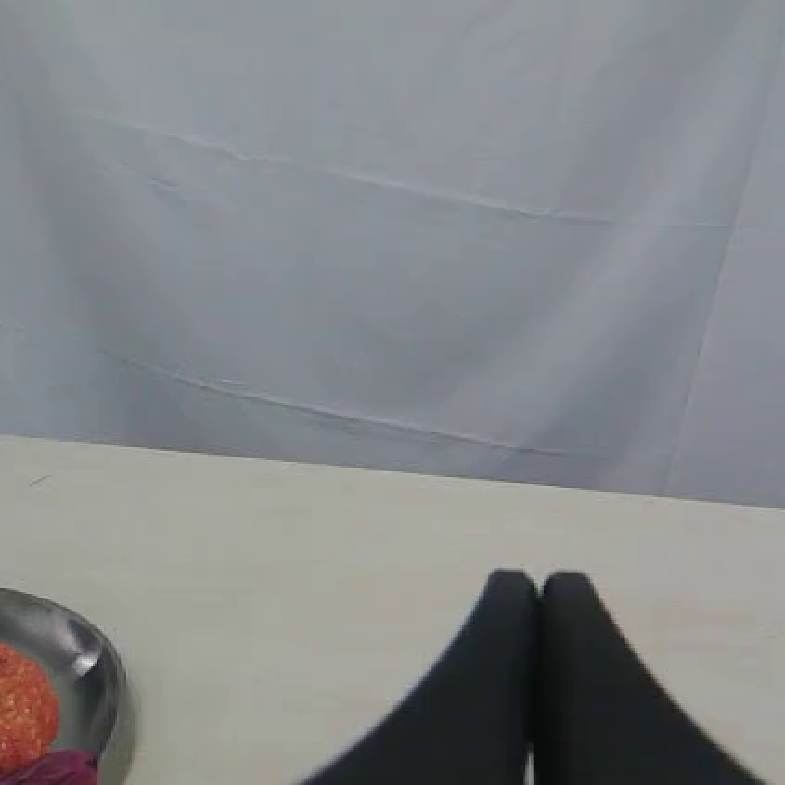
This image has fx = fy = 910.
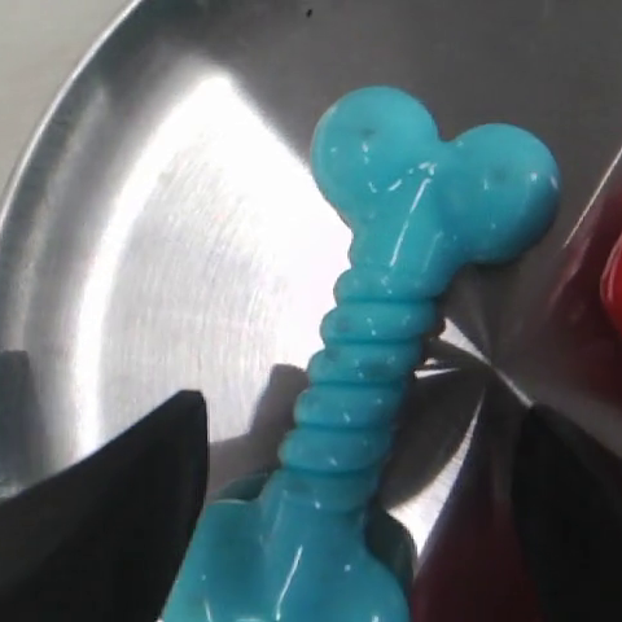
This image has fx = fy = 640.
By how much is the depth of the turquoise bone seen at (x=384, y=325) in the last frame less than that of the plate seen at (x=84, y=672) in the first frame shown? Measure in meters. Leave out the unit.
0.301

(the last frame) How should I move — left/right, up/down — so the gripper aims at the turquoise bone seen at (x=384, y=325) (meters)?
right: 0.006, up: 0.015

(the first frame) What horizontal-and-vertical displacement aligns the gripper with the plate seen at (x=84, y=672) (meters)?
left: 0.207, down: 0.201

